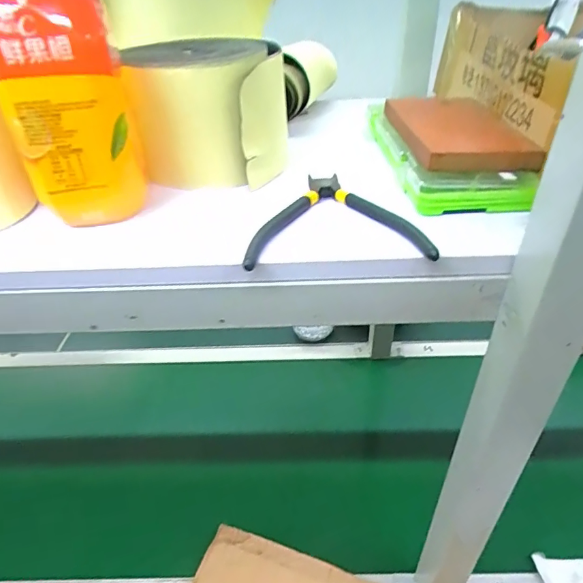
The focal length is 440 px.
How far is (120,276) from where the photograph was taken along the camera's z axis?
0.990 ft

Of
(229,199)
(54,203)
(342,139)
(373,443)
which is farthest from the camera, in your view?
(373,443)

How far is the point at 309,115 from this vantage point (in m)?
0.544

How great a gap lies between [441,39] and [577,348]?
450mm

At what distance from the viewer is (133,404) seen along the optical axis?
0.982 meters

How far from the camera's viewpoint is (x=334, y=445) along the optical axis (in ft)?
2.493

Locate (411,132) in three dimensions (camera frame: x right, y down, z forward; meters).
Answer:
(0.104, -0.138, 0.384)

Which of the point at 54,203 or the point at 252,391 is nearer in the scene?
the point at 54,203

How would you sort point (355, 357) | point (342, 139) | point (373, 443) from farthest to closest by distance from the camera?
point (355, 357), point (373, 443), point (342, 139)

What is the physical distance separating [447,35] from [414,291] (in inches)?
16.11

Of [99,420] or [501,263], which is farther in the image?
[99,420]

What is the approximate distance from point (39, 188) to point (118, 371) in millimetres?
714

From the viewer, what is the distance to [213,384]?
3.095ft

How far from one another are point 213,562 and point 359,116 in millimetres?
613

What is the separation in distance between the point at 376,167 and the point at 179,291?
0.317m

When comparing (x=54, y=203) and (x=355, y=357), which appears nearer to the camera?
(x=54, y=203)

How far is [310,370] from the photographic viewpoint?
0.930m

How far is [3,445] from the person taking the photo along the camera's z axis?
78.2 centimetres

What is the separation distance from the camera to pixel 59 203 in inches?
12.86

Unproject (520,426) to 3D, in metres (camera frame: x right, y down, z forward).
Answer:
(0.173, 0.102, 0.334)

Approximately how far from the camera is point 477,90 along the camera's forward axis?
1.486ft

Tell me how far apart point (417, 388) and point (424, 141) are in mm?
686

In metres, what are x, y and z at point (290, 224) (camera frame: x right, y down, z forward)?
(-0.001, -0.051, 0.336)
